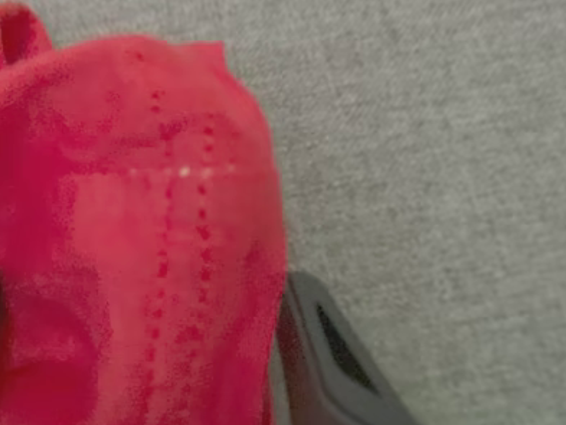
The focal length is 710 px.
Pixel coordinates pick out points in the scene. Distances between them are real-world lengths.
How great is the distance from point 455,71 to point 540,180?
0.023 metres

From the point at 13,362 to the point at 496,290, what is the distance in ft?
0.235

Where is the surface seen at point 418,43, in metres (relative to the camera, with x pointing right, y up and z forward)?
(0.022, 0.028, 0.127)

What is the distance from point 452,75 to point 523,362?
4.8 cm

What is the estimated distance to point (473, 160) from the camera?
0.390 feet

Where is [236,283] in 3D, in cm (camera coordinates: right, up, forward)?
(-0.6, -0.9, 9.0)

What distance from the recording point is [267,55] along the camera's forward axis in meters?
0.126

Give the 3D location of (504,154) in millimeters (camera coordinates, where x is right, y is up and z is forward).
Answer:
(34, 9, 119)

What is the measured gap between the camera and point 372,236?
0.113m

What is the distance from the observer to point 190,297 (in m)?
0.088

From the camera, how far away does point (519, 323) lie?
4.29 inches

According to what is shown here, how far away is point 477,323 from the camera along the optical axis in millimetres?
109

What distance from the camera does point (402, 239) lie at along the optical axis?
4.45 inches

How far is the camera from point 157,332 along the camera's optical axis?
0.283 ft

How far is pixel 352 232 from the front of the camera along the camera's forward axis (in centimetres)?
11.3
